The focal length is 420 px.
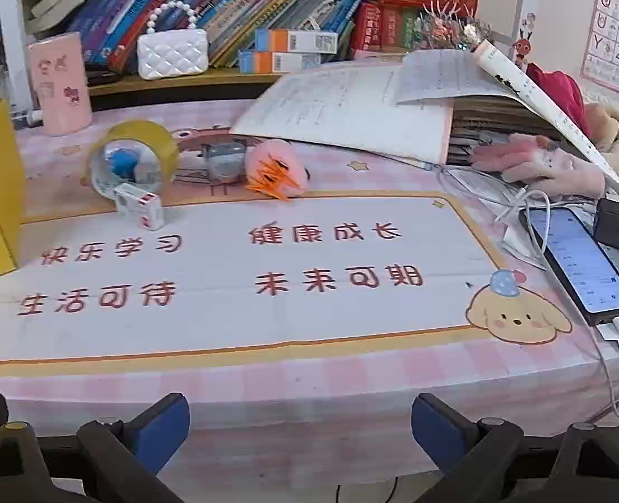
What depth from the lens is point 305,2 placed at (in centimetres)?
69.3

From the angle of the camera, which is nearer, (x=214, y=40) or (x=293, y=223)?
(x=293, y=223)

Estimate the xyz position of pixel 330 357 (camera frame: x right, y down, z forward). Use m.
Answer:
(0.014, 0.069, 0.270)

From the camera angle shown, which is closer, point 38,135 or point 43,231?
point 43,231

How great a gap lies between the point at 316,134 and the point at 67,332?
0.390 metres

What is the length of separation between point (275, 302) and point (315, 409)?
0.091 meters

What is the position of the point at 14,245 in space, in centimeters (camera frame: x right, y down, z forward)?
(-27.7, -1.4, 32.4)

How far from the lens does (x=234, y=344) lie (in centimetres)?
27.2

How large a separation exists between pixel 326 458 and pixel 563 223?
352mm

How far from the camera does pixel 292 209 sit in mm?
411

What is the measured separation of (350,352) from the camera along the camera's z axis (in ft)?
0.901

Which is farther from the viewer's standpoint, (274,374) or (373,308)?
(373,308)

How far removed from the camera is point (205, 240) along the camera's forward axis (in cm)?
36.3

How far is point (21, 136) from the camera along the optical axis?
1.931 feet

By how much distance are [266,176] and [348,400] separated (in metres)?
0.232

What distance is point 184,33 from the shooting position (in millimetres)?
645

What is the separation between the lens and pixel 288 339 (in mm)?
281
